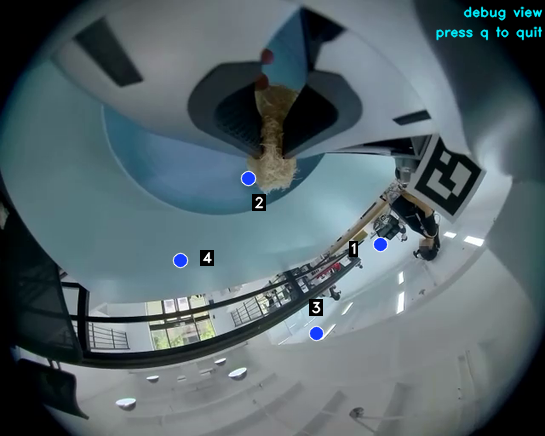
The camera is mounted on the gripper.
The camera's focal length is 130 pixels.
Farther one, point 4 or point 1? Point 1
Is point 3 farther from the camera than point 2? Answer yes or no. Yes
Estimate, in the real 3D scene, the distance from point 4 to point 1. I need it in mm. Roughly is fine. 6422 millimetres
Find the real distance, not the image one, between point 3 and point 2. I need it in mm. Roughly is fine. 6329 millimetres
